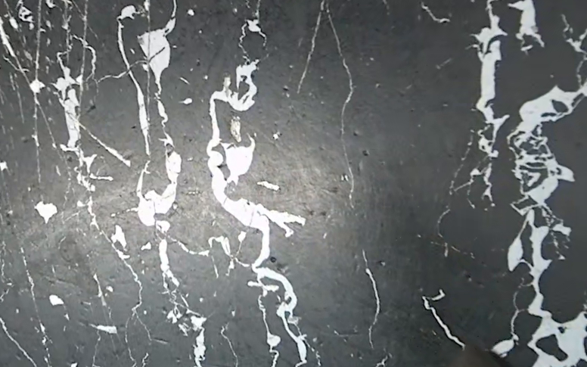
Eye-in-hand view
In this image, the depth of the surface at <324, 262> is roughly 0.271 m.
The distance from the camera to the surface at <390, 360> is 0.298 m.
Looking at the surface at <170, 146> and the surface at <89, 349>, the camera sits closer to the surface at <170, 146>.
